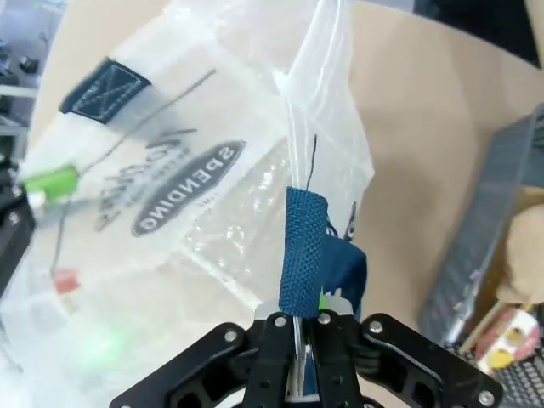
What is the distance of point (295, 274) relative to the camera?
101mm

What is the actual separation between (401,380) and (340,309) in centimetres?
3.7

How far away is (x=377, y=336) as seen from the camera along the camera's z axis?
0.090 metres

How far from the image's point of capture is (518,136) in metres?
0.218

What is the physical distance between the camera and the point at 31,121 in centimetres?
53.1

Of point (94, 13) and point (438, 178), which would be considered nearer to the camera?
point (438, 178)

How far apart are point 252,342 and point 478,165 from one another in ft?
1.170

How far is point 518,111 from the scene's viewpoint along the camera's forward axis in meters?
0.292

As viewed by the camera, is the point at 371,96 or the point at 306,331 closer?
the point at 306,331

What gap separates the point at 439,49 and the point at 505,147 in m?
0.157

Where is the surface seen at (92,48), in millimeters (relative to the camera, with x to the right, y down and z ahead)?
(-346, -313, 457)

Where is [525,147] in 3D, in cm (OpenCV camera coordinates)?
(21.7, -5.5, 19.6)

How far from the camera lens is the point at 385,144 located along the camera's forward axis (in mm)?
351

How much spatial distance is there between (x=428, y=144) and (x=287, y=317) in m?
0.317

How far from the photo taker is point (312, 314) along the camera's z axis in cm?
10.4

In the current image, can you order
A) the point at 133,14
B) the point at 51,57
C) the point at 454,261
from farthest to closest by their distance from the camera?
1. the point at 51,57
2. the point at 133,14
3. the point at 454,261

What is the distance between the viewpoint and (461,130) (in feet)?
1.053

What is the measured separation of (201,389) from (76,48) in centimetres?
66.2

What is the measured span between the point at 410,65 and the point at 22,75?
9.662 ft

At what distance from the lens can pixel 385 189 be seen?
1.175ft

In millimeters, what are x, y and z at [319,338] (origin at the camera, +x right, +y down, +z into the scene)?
(15, 42, 95)

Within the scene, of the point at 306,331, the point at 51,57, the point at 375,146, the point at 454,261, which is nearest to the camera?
the point at 306,331

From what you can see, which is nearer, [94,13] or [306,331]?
[306,331]
